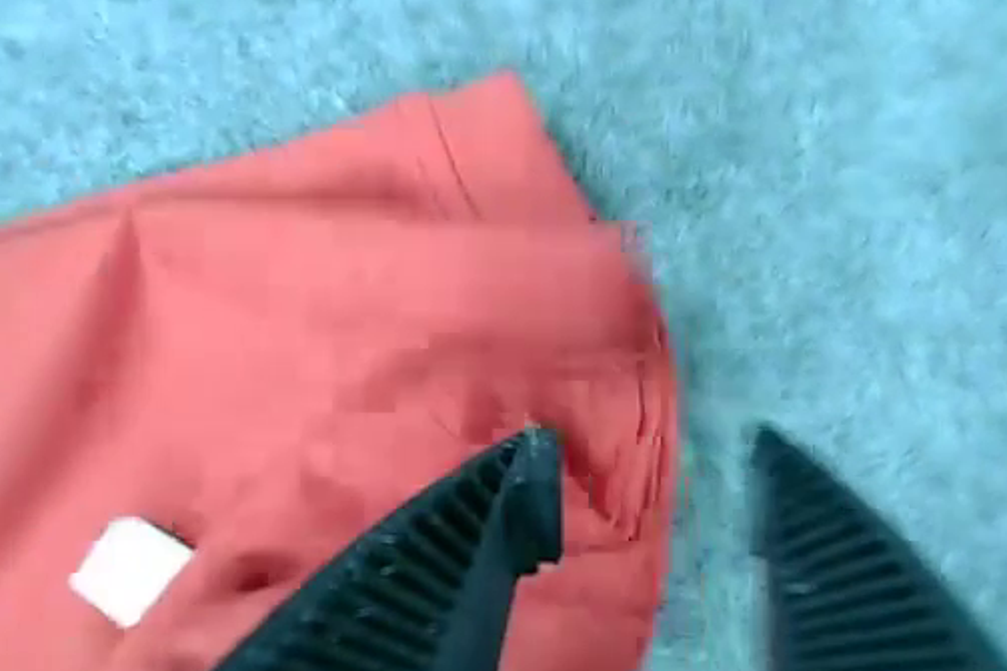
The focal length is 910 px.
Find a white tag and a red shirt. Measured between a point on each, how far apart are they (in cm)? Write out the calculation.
White tag: at (131, 567), depth ≈ 19.6 cm
Red shirt: at (283, 357), depth ≈ 20.7 cm
Offset in the image plane ≈ 5.3 cm
Depth offset = 20.7 − 19.6 = 1.1 cm
Distance = √(offset in the image plane² + depth offset²) = √(5.3² + 1.1²) = 5.4 cm
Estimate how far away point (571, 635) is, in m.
0.22
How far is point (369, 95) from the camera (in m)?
0.22
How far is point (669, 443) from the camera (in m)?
0.22
